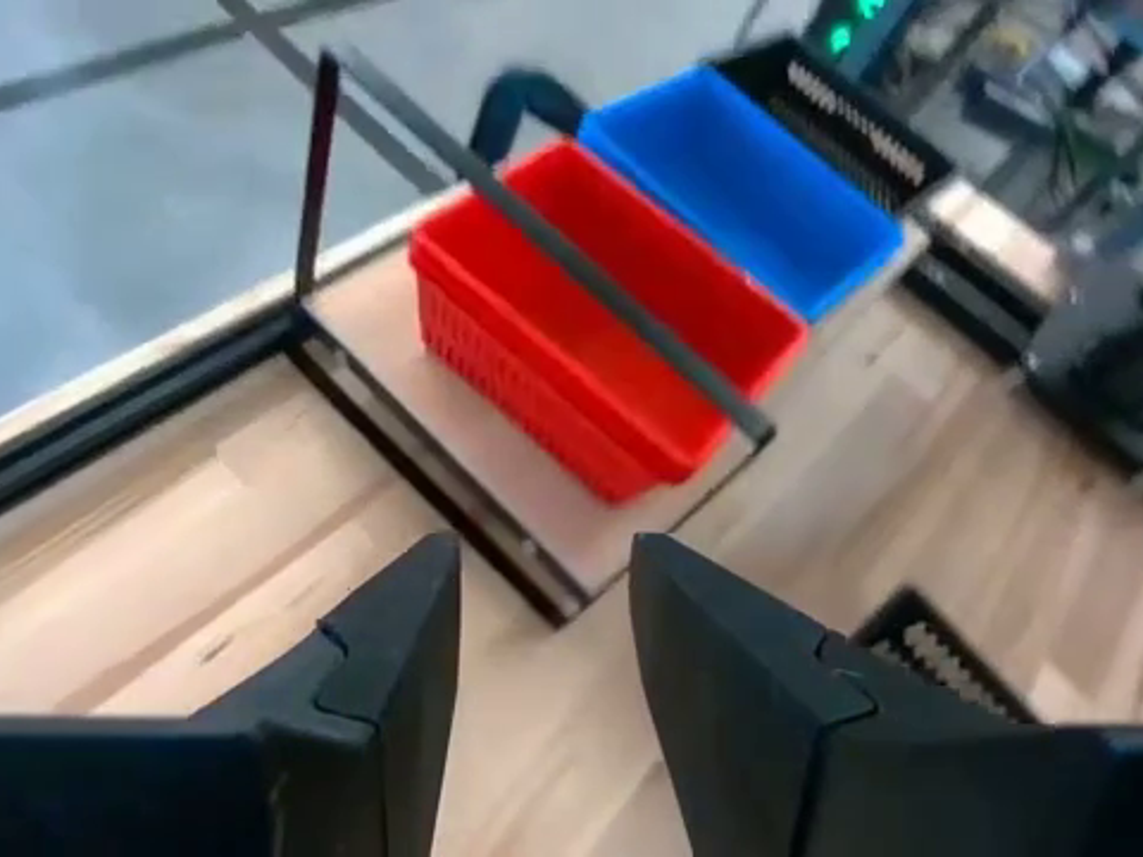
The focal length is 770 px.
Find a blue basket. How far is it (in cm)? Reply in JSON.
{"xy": [686, 139], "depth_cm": 46.0}
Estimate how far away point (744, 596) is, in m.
0.08
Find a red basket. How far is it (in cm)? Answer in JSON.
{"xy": [517, 329], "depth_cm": 31.4}
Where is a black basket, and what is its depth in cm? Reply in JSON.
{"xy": [834, 117], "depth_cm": 51.2}
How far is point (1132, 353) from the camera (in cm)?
52.3
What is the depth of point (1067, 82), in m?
2.11
